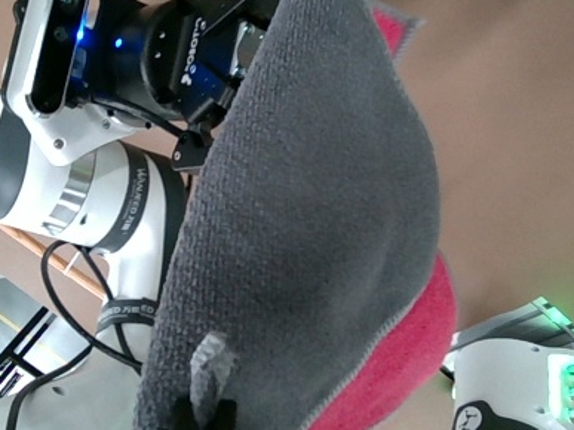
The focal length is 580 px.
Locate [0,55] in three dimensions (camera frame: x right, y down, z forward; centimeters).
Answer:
(-38.5, -21.5, 74.6)

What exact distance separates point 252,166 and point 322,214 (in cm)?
2.9

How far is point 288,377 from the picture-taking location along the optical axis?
175mm

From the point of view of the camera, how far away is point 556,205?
59.9 cm

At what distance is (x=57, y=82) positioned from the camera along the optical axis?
12.27 inches

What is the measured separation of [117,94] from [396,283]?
0.223 m

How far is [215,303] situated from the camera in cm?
16.3

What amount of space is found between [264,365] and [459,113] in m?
0.462

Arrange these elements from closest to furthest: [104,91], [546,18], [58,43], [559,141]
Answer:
1. [58,43]
2. [104,91]
3. [546,18]
4. [559,141]

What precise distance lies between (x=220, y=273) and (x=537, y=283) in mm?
593

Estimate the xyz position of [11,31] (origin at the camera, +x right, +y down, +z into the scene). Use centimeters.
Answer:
(-35.5, -23.6, 71.4)

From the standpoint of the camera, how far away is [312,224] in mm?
187

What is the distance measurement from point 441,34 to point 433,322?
0.380 m

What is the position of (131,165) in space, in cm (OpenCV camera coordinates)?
(-12.3, -3.9, 44.5)

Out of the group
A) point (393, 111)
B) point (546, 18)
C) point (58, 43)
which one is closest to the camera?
point (393, 111)

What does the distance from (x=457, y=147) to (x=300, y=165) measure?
0.447m

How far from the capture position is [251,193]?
176 millimetres

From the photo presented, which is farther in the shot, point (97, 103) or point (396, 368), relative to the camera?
point (97, 103)

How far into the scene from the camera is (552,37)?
501 millimetres

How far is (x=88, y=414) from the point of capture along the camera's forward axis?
0.436 meters

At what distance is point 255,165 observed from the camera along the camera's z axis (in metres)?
0.178

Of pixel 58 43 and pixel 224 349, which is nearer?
pixel 224 349

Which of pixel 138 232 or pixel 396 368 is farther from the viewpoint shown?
pixel 138 232
